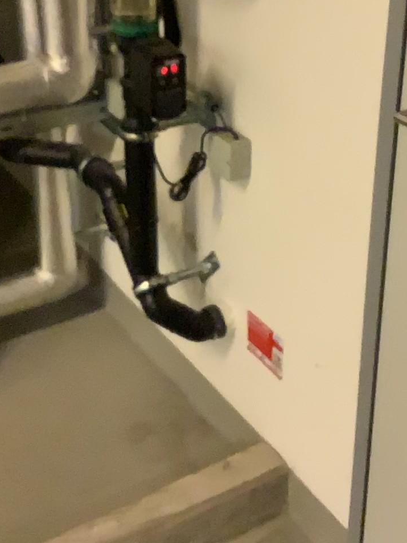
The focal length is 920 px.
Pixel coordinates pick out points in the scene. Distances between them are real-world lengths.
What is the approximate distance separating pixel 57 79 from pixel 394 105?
1.00m

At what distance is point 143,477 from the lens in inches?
82.5

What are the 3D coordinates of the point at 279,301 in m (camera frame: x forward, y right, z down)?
(1.81, 0.15, 0.06)

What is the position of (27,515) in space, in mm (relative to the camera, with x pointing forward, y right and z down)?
(1997, -367, 505)

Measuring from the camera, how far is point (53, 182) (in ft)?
8.09

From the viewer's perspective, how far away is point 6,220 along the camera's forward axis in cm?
308

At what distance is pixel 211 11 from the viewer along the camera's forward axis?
1.72 metres

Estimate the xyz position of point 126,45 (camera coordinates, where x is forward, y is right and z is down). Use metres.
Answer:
(1.64, -0.14, -0.41)

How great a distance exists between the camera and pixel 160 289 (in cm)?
212

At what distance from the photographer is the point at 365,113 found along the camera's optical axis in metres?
1.41

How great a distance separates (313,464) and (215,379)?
375 millimetres

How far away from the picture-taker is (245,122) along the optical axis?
5.68ft

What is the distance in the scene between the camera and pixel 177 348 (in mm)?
2213

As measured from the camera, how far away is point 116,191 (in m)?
1.99
